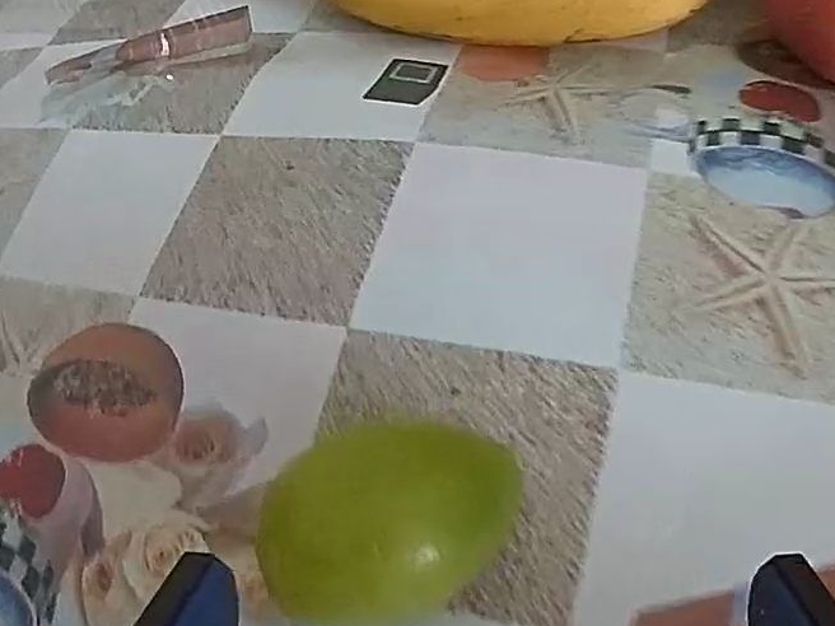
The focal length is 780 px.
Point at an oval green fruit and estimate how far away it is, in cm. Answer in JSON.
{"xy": [395, 513], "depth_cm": 13.5}
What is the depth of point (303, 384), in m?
0.186
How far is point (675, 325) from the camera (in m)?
0.182
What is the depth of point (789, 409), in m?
0.169
